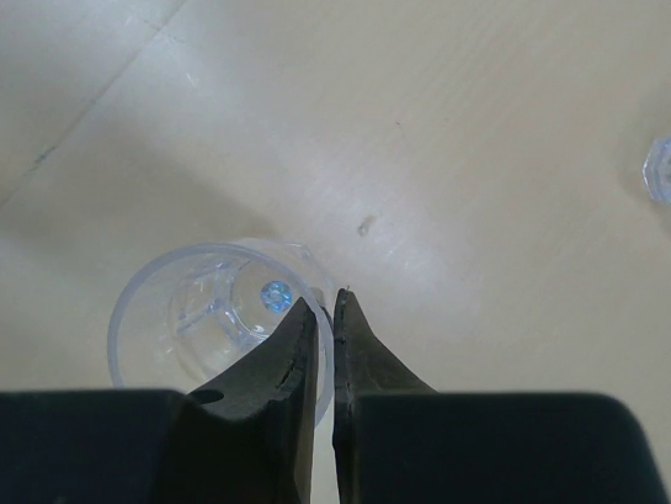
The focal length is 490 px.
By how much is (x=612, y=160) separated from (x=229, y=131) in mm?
223

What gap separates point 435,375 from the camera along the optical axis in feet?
0.940

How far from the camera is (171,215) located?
0.782ft

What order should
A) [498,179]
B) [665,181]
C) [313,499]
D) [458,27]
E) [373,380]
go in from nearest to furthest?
[373,380] → [313,499] → [458,27] → [498,179] → [665,181]

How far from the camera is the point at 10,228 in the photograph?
22.5 centimetres

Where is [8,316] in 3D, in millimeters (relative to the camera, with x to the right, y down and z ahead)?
(-155, 30, 232)

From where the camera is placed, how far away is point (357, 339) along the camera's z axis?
0.335 ft

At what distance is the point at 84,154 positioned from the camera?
22.5cm

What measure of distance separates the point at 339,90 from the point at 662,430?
31.9cm

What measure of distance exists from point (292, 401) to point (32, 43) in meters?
0.220

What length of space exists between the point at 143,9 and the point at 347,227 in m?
0.141

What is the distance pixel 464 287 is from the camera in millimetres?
280

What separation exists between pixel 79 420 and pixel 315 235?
0.224m

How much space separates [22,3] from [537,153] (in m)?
0.264

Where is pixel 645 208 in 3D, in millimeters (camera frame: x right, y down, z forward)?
(193, -27, 296)

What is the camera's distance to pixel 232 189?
0.794ft

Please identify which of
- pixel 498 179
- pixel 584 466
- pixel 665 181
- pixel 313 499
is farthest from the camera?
pixel 665 181

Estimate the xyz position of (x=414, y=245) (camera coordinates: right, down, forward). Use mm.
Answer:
(44, -3, 268)

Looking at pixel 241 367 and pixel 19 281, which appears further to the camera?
pixel 19 281

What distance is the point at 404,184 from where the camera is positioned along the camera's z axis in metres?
0.260

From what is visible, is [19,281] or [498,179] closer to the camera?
[19,281]

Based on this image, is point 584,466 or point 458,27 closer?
point 584,466

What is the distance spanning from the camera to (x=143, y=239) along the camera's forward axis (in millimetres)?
238
